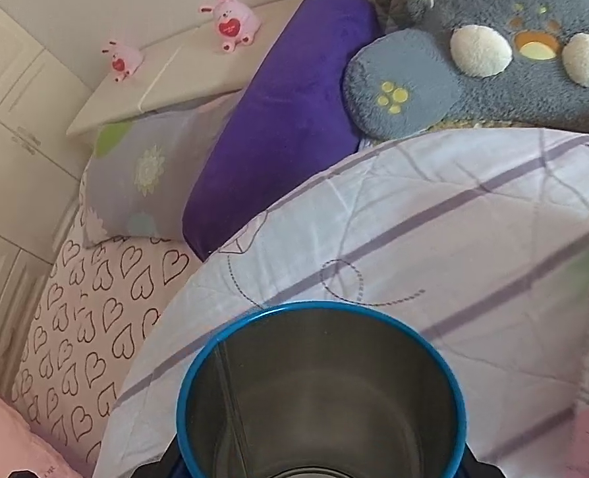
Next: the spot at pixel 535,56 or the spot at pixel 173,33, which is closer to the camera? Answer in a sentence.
The spot at pixel 535,56 sits closer.
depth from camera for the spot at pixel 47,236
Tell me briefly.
Somewhere near 63.6 inches.
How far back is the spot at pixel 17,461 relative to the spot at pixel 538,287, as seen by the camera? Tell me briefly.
About 18.1 inches.
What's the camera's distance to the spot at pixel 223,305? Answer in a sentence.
I'd estimate 10.3 inches.
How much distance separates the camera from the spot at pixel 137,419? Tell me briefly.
9.8 inches, roughly.
